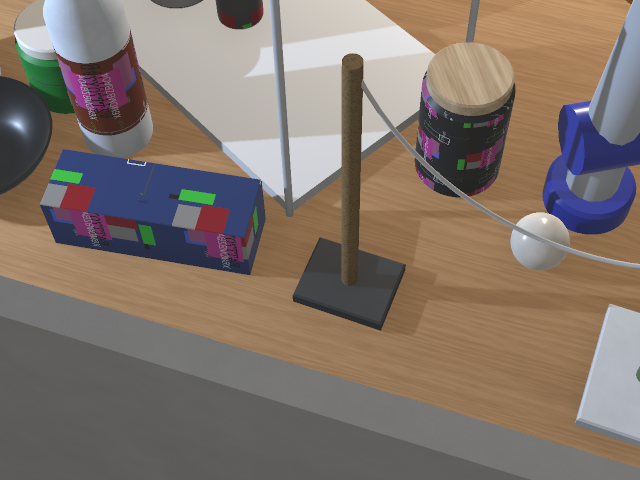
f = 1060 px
(1) From where this photo was taken, how far away is pixel column 366, row 183? Answer in a sentence.
Solution: From the lens, pixel column 366, row 183 is about 110.8 cm away.
(2) What depth does the camera see the ball at pixel column 536, row 250 at? Answer in a sentence.
Solution: The estimated depth of the ball at pixel column 536, row 250 from the camera is 100.7 cm.
(3) Given the jar at pixel column 464, row 117 and pixel column 394, row 76, return the one closer to the camera. Answer in a sentence.
Solution: In the depth comparison of the jar at pixel column 464, row 117 and pixel column 394, row 76, the closer one is the jar at pixel column 464, row 117.
(4) Which one is closer up, pixel column 390, row 411 or pixel column 547, row 61? Answer in a sentence.
Solution: Comparing how far pixel column 390, row 411 and pixel column 547, row 61 are from the camera, the nearer is pixel column 390, row 411.
(5) What's the z-distance of the box at pixel column 155, row 211 from the camera? Answer in a sentence.
Solution: The box at pixel column 155, row 211 has a depth from the camera of 100.8 cm.
(6) In this picture, how far from the camera is pixel column 521, row 236? Answer in a sentence.
Solution: From where the picture was taken, pixel column 521, row 236 is about 101.4 cm away.
(7) what is distance of pixel column 483, row 140 to the camera
Answer in a sentence.
Solution: The distance from the camera to pixel column 483, row 140 comes out to 101.3 cm.
(8) Less than 300 cm from the camera: is that where pixel column 313, row 124 is?
Solution: Yep.
